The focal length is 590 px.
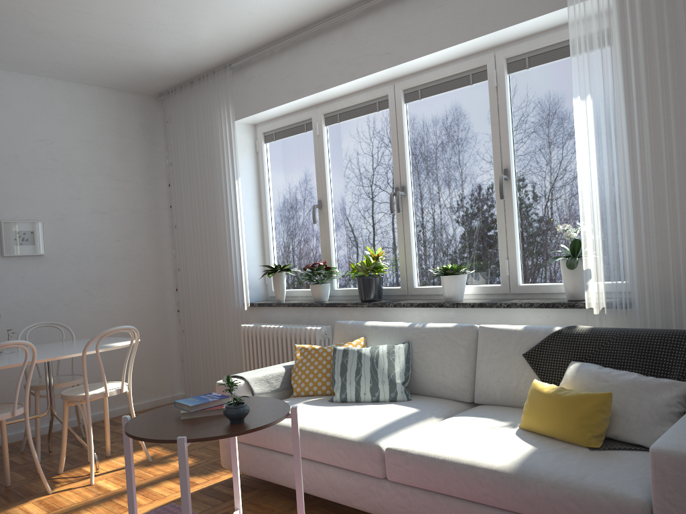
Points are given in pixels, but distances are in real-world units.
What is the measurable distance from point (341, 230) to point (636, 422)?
2.68 m

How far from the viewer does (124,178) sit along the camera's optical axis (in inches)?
211

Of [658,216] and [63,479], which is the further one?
[63,479]

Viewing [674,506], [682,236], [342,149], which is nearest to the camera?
[674,506]

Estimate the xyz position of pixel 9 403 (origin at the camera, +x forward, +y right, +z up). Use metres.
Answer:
(3.55, -2.00, -0.81)

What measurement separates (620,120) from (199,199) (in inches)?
138

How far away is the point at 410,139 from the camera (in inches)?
159

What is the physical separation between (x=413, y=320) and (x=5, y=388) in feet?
10.5

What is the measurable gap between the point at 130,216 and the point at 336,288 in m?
2.15

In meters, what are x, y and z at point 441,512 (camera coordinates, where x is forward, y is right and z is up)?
(2.33, 0.39, -0.96)

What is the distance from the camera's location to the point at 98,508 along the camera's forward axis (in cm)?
316

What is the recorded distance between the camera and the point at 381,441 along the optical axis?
2593mm

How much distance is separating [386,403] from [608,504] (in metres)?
1.37

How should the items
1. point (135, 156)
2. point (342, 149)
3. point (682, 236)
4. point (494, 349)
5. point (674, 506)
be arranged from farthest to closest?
point (135, 156)
point (342, 149)
point (494, 349)
point (682, 236)
point (674, 506)

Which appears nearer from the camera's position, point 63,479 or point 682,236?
point 682,236

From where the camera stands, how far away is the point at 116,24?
3965 mm

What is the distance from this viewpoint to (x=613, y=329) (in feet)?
8.76

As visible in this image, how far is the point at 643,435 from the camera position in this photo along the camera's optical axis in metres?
2.21

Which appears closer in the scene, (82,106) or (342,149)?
(342,149)

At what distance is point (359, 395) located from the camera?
3.16 m

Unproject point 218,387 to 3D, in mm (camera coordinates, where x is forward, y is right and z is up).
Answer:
(3332, -701, -673)

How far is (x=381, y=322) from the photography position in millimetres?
3592

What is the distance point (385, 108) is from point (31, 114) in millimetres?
2896
